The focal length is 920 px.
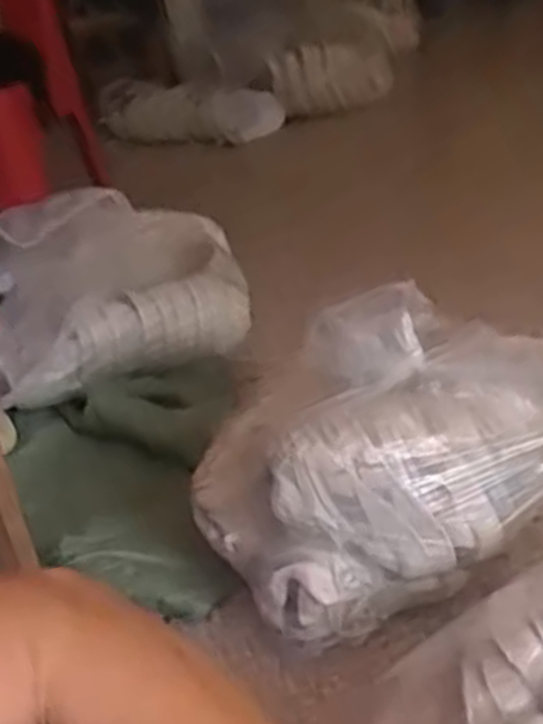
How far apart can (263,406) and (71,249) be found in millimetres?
558

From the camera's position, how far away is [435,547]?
905 millimetres

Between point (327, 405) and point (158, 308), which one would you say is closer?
point (327, 405)

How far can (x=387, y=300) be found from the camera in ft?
3.218

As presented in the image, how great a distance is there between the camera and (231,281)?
1474 mm

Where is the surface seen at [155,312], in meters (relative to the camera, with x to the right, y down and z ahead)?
(-0.174, -0.071, 1.404)

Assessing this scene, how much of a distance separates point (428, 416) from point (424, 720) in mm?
294

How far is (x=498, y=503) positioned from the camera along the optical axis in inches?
36.76

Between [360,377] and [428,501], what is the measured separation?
163 mm

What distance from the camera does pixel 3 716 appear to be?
30.5 centimetres

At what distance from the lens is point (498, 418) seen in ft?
3.141

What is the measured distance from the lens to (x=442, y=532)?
90.7 cm

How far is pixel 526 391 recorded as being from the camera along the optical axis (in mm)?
955

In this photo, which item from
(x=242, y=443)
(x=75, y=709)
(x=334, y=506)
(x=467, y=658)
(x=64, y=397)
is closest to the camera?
(x=75, y=709)

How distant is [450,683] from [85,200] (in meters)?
0.927

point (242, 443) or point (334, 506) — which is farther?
point (242, 443)

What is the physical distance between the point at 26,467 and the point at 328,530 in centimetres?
59.1

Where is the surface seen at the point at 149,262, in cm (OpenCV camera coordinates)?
(-20.7, -16.6, 160.5)

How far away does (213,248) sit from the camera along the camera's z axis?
5.210ft

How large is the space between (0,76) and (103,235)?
0.461 meters

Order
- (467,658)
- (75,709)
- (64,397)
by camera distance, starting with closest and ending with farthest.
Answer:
(75,709) < (467,658) < (64,397)

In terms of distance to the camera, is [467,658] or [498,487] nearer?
[467,658]

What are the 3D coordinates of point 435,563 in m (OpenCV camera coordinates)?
(0.169, 0.207, 0.923)
